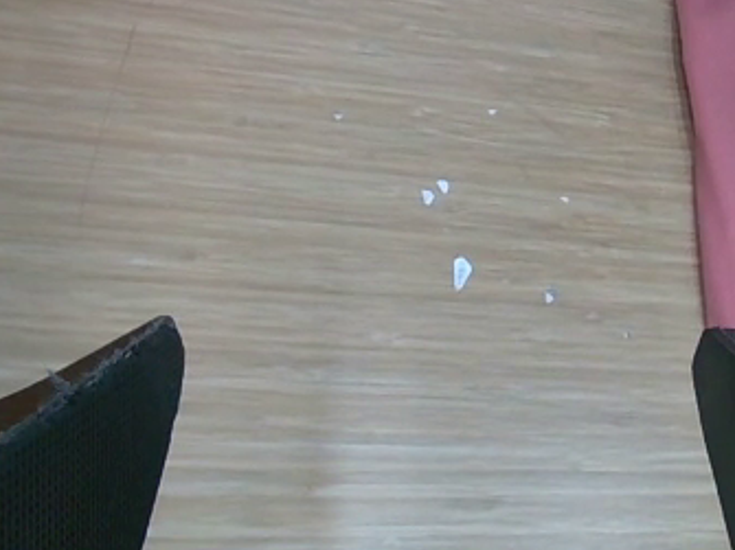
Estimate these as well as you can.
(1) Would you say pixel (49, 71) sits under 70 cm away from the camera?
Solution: yes
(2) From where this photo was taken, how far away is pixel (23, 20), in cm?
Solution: 41.3 cm or so.
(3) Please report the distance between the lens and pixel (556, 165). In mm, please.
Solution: Looks like 444 mm.
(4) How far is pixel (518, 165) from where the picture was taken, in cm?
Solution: Somewhere near 44.0 cm.
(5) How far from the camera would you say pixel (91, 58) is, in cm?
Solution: I'd estimate 41.5 cm.
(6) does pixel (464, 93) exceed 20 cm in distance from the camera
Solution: yes
